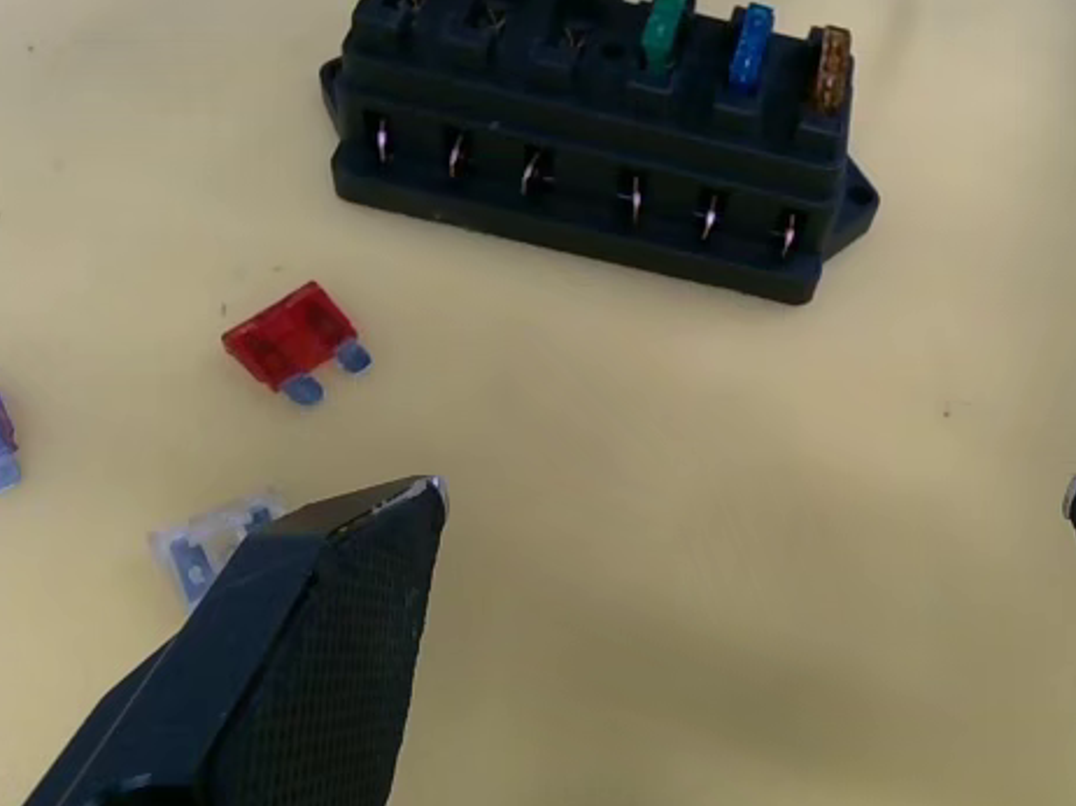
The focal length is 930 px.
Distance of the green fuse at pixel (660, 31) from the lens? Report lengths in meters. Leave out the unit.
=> 0.169
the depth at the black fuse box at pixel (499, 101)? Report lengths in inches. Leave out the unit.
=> 6.6
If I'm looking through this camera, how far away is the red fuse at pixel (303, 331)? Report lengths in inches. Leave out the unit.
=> 6.5
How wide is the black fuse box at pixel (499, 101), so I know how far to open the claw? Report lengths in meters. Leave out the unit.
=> 0.049
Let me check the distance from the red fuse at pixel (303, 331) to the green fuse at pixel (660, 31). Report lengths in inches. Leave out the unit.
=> 3.3
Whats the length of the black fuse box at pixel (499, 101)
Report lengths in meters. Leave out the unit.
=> 0.106
